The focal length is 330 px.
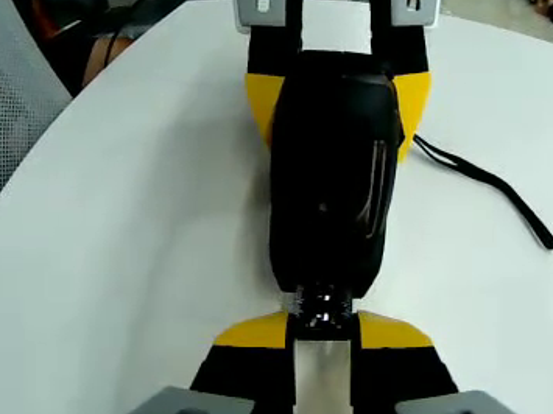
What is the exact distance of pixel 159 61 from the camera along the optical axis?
0.30 meters

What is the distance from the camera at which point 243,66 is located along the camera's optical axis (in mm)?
285

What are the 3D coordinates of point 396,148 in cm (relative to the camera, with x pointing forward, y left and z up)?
(10.7, -4.1, 2.0)

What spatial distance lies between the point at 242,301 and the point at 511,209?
6.66 inches

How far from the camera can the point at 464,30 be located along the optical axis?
0.34 metres

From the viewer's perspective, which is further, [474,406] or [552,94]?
[552,94]

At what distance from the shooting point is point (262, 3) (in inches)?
5.17

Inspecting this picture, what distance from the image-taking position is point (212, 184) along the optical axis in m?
0.20

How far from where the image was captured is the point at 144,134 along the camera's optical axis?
0.759 feet

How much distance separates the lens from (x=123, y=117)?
9.68 inches

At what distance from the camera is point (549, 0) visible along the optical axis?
8.269 feet

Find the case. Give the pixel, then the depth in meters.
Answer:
[331,164], 0.106 meters

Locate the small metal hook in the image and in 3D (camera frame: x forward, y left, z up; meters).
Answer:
[323, 310], at (0.117, -0.016, -0.039)

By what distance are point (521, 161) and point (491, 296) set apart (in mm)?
121

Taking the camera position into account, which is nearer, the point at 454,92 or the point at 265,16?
the point at 265,16

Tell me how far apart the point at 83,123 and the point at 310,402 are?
0.871 ft

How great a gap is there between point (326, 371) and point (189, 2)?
51.2 cm

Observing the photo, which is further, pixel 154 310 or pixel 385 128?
pixel 154 310

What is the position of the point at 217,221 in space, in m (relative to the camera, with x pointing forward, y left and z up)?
(0.181, 0.033, -0.009)
